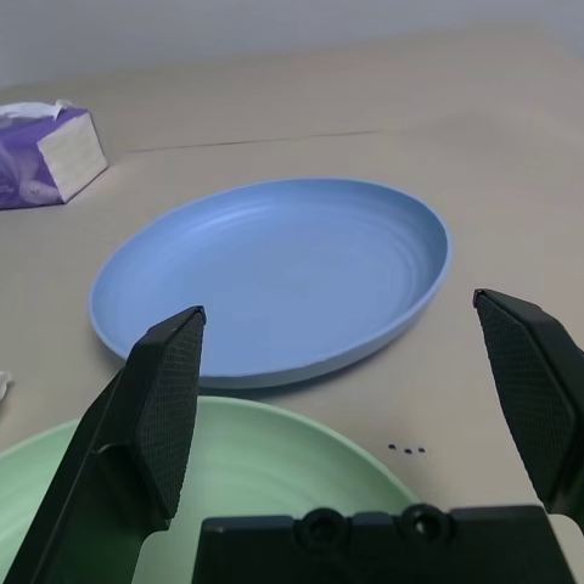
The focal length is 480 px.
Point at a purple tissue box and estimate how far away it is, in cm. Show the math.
Pixel: (38, 163)
Edges: (6, 128), (23, 206)
Apparent size = sqrt((23 - 6)^2 + (206 - 128)^2) = 80 px
Real size ≈ 7.0 cm
Distance from the camera = focal length * real size / apparent size = 480 * 7.0 / 80 = 42.0 cm
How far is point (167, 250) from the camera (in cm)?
30.2
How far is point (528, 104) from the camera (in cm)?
49.5
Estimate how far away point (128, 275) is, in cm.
27.7
